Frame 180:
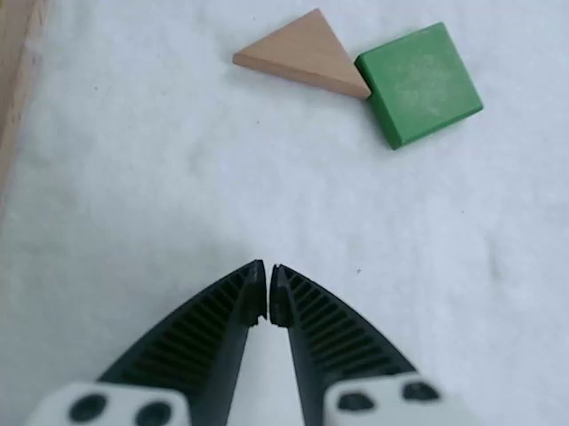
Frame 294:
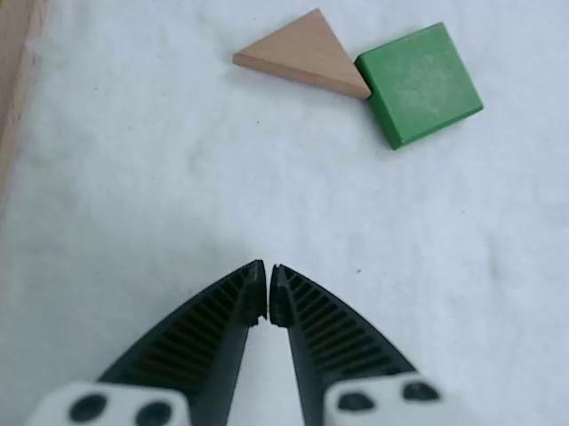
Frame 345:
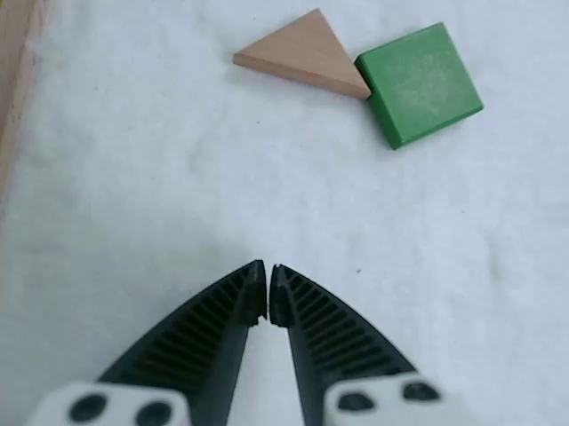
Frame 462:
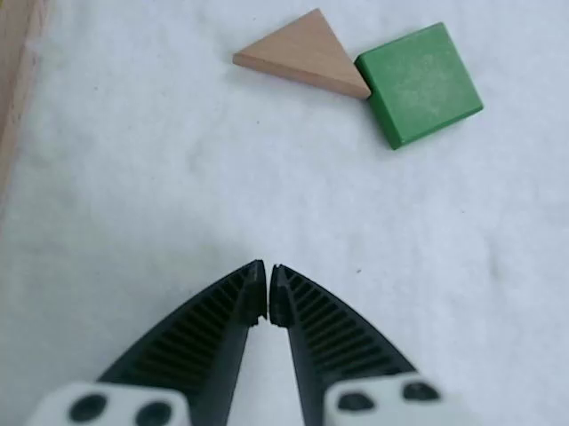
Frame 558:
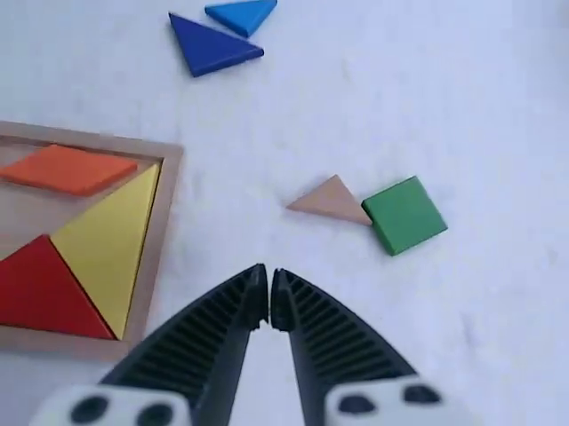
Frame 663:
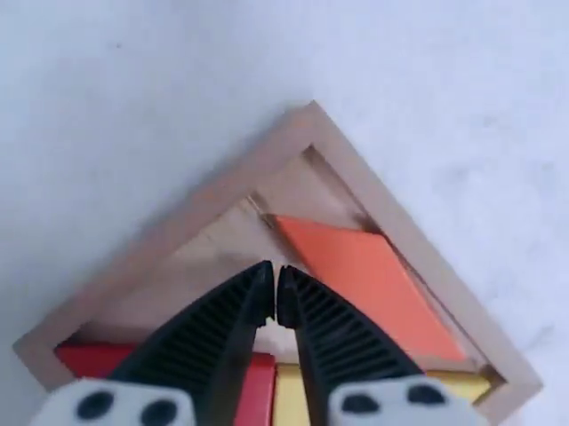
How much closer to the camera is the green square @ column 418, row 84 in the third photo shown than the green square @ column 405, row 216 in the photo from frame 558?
8.2 cm
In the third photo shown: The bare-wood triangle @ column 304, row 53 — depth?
13.5 cm
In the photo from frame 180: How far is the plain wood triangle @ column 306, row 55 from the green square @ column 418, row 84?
4.0 cm
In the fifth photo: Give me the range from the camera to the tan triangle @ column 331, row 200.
22.3 cm
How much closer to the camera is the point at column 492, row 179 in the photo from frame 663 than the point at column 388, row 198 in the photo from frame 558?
9.2 cm
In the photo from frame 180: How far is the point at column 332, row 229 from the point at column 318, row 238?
0.6 cm
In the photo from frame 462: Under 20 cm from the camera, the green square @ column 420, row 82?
yep
